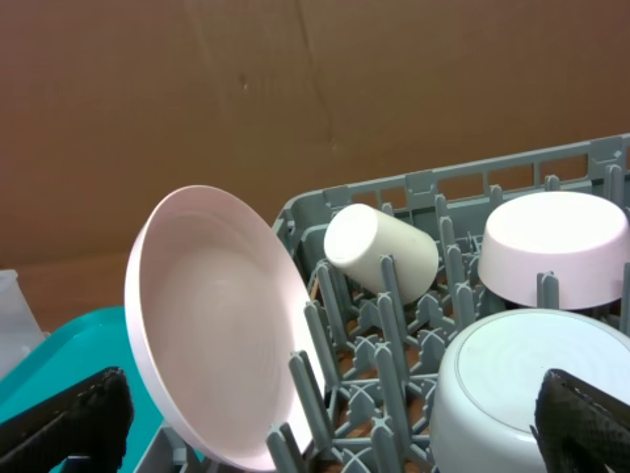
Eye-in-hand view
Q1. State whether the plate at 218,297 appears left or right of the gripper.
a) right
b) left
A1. b

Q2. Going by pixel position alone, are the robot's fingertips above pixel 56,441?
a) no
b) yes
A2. b

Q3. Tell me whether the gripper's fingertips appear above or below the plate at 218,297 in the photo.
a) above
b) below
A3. b

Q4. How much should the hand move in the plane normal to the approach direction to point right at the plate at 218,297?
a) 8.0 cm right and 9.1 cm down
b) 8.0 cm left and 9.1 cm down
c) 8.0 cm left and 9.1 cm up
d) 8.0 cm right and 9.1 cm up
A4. b

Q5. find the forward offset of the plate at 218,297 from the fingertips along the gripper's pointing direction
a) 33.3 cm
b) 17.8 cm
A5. b

